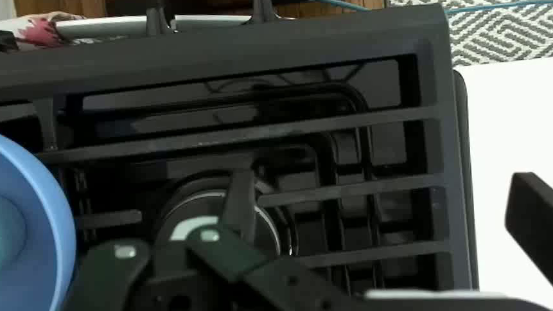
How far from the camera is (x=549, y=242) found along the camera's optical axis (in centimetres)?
13.4

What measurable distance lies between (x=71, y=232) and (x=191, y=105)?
12.6 cm

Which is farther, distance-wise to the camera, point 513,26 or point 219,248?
point 513,26

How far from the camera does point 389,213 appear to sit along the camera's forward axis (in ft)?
1.29

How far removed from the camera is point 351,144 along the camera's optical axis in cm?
39.0

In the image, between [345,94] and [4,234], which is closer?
[4,234]

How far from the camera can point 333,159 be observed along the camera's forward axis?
0.40 meters

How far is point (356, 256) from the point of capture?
14.08 inches

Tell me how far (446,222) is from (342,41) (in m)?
0.16

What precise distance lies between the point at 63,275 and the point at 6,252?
59 mm

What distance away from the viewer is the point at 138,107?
37.7 centimetres

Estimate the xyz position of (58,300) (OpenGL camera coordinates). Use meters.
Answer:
(-0.131, -0.087, -0.292)

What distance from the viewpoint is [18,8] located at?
129.1 cm

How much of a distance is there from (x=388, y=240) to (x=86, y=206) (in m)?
0.25

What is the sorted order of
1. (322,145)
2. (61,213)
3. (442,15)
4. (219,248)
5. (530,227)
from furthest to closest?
1. (322,145)
2. (442,15)
3. (61,213)
4. (530,227)
5. (219,248)

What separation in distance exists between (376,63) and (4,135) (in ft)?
0.94

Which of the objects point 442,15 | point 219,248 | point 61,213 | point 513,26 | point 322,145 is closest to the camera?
point 219,248

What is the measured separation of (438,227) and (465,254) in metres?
0.03

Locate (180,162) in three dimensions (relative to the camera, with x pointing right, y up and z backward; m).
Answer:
(-0.081, -0.006, -0.402)

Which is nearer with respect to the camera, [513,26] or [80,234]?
[80,234]

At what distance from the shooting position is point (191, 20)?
49.9cm

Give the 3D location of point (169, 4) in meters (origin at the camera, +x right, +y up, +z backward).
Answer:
(-0.266, 0.378, -1.175)

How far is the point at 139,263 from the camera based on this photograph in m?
0.11
